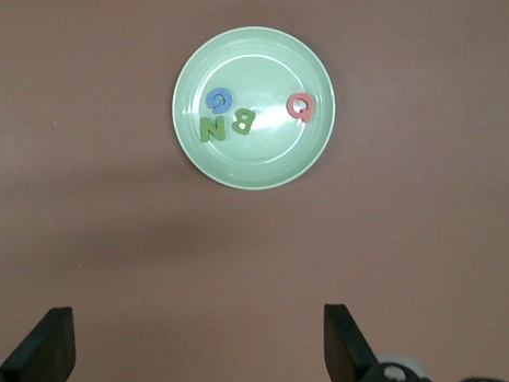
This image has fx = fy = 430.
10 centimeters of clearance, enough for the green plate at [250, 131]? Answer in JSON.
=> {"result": false}
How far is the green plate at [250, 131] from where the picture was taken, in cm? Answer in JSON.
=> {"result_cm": 53.0}
